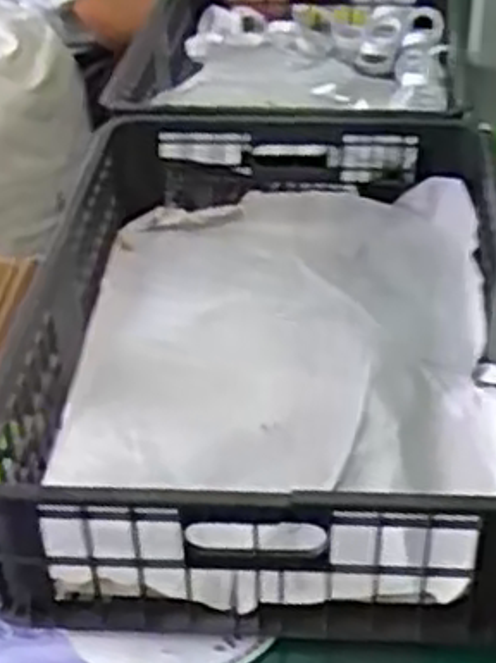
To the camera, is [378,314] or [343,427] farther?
[378,314]

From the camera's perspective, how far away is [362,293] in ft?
3.623

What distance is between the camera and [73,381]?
100.4 centimetres

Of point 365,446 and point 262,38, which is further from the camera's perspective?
point 262,38

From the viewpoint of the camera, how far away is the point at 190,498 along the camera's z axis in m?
0.713

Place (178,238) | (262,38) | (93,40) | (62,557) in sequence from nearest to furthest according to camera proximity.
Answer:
(62,557), (178,238), (262,38), (93,40)

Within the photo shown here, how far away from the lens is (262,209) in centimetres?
119.7

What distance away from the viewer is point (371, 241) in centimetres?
115.7

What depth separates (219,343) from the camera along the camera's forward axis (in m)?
1.043

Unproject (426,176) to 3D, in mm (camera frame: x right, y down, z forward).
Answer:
(186, -161, 1166)

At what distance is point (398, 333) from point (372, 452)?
0.172 metres

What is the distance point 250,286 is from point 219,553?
1.369ft

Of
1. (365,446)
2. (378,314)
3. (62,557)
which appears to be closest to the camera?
(62,557)

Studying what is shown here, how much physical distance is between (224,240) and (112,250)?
0.386ft

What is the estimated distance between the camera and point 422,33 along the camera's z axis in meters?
1.536

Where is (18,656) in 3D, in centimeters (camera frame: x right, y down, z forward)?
(-20.6, 29.2, 98.7)

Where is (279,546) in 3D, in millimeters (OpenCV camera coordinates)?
(21, 142, 725)

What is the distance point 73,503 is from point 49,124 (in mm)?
975

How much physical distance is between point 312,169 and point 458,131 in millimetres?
157

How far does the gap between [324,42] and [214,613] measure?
992mm

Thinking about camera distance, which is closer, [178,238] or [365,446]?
[365,446]

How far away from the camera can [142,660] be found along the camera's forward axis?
0.764 metres

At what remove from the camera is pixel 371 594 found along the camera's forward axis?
753mm
